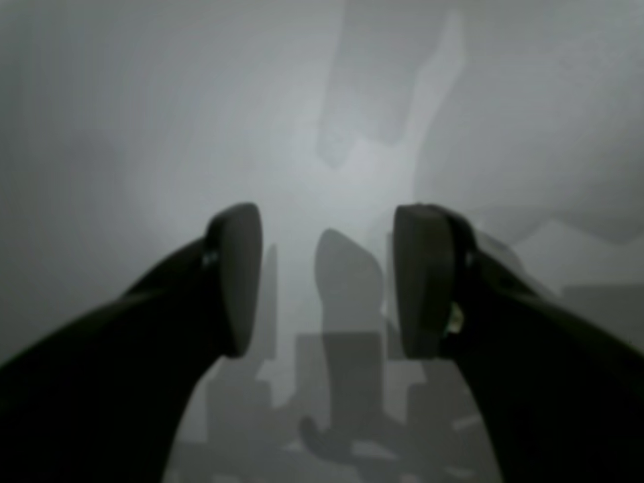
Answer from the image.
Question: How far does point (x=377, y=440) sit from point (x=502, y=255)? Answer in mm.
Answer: approximately 89 millimetres

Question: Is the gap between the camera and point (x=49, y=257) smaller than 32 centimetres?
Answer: yes

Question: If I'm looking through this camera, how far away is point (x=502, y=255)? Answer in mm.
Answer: approximately 124 millimetres

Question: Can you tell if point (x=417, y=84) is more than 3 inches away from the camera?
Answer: yes

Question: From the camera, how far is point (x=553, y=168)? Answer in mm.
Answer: approximately 116 millimetres

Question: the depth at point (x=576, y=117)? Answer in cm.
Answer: approximately 11.3 centimetres

